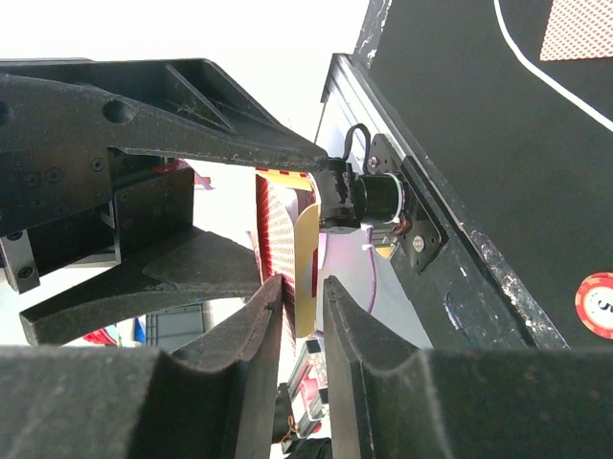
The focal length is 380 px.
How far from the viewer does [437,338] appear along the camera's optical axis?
430 mm

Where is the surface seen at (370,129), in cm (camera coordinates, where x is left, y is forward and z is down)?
(-9.4, 55.5, -15.4)

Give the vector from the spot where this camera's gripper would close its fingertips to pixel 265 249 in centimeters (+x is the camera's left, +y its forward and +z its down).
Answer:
(1.7, 2.0, -1.3)

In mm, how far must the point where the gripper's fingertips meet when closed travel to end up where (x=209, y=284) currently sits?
56

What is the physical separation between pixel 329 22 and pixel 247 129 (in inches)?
21.18

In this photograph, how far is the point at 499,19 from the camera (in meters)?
0.323

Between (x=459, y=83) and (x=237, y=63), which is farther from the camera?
(x=237, y=63)

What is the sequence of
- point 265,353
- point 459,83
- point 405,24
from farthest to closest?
point 405,24 > point 459,83 > point 265,353

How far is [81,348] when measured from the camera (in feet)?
0.113

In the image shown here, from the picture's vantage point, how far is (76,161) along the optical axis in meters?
0.149

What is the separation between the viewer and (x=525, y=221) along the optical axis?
0.311 meters

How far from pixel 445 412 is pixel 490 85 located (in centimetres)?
37.4

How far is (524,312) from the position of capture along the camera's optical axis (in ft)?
1.052

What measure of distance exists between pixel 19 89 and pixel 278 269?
4.10 inches

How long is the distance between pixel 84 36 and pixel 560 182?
614 mm

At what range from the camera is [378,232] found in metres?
0.529

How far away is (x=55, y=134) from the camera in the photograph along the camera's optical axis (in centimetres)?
12.1

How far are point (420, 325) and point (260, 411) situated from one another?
41.8 centimetres

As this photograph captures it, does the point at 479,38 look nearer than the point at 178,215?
No

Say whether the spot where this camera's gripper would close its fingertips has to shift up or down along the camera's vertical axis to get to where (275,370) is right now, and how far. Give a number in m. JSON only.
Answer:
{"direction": "down", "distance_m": 0.019}

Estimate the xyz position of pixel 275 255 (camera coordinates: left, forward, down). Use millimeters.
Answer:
(13, 158, 9)

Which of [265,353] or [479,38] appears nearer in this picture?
[265,353]

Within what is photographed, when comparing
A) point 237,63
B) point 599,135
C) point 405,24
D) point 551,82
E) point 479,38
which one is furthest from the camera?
point 237,63

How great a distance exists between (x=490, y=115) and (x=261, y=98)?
444 millimetres

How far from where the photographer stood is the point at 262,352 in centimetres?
8.0

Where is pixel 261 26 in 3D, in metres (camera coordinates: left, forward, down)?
(0.071, 0.576, -0.321)

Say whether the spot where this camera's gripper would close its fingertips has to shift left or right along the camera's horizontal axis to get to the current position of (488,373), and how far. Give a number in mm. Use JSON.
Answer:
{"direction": "right", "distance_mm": 17}
